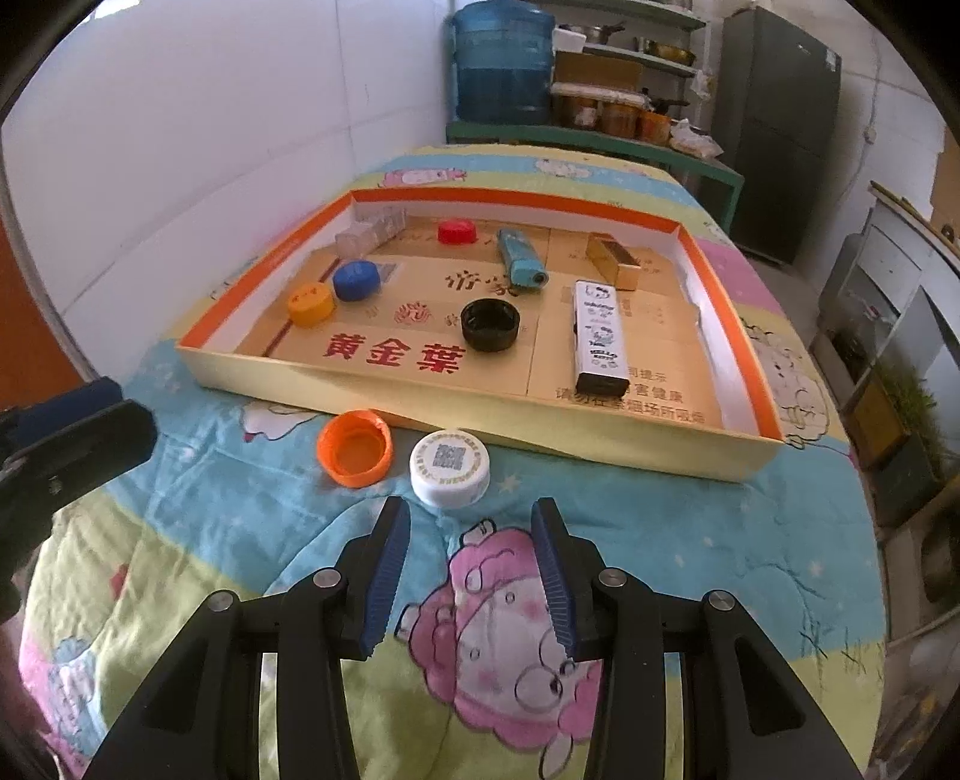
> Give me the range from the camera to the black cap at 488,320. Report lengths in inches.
7.8 in
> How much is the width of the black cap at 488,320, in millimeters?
30 mm
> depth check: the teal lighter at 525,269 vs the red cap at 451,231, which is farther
the red cap
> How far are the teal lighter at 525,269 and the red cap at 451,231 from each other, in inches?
3.6 in
